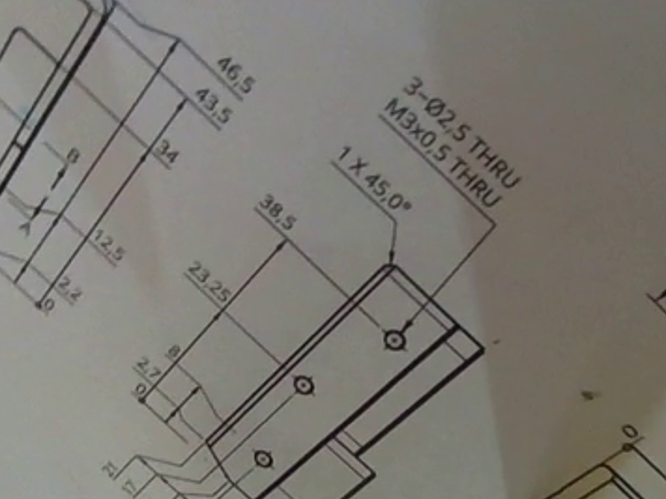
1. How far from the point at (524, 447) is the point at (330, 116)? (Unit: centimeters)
approx 4.8 cm
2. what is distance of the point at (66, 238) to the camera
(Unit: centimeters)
About 10.5 cm from the camera.
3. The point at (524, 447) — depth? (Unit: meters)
It's roughly 0.091 m from the lens.
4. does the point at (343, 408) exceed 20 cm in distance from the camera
no
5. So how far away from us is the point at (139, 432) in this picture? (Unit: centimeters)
About 11.5 cm.
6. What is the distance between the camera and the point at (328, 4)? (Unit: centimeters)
8.0 cm, roughly.
